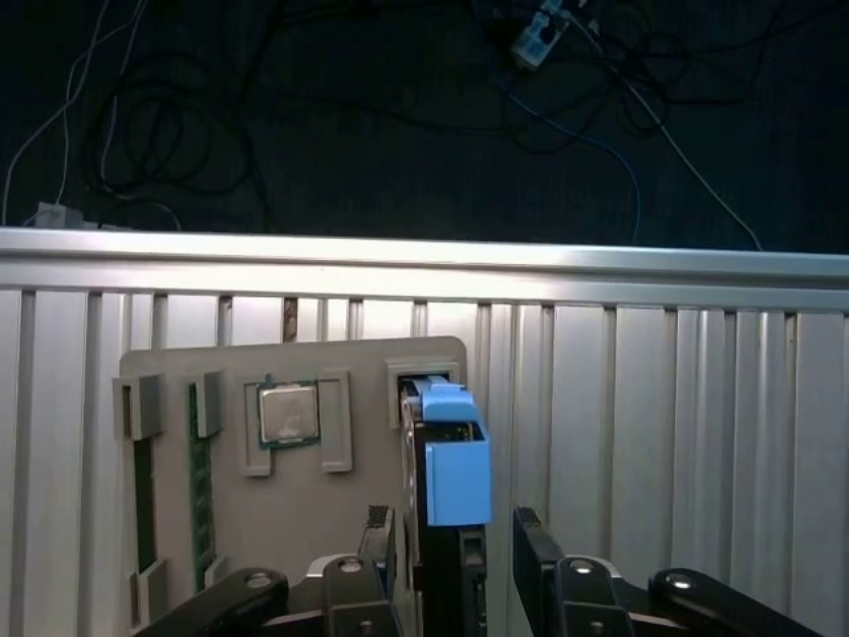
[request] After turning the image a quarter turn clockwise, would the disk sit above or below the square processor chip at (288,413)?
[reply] below
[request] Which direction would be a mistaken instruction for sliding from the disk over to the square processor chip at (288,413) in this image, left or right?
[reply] right
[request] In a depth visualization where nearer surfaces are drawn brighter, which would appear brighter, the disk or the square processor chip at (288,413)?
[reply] the disk
